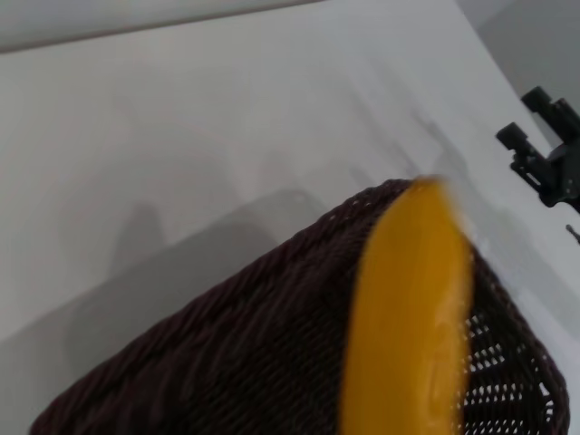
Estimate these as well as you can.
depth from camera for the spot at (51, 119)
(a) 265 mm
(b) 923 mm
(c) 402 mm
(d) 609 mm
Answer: c
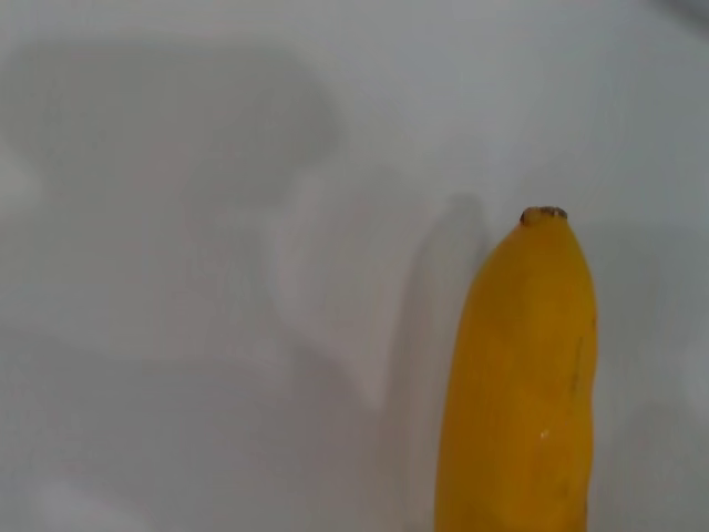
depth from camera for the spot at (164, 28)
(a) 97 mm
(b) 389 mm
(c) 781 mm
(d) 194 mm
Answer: d
